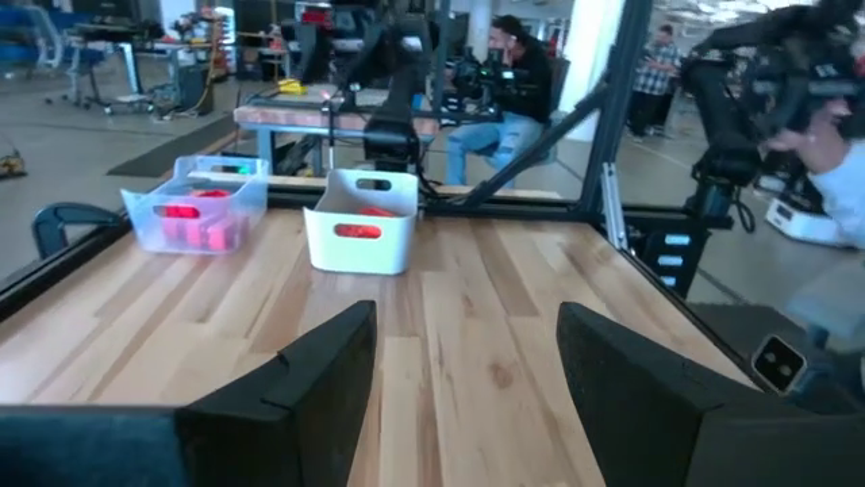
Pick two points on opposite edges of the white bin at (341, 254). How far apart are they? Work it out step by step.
True size ~ 13.2 cm
Opposite edges: (304, 218), (414, 225)
Size in the image = sqrt((414 - 304)**2 + (225 - 218)**2) = 110 px
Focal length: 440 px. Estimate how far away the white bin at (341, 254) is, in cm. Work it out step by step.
Distance from the camera = focal length * true size / size in the image = 440 * 13.2 / 110 = 52.8 cm
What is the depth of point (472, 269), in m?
0.59
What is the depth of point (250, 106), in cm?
170.9
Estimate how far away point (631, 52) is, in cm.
66.4
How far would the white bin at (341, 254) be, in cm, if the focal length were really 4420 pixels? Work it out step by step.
Distance from the camera = focal length * true size / size in the image = 4420 * 13.2 / 110 = 530.4 cm
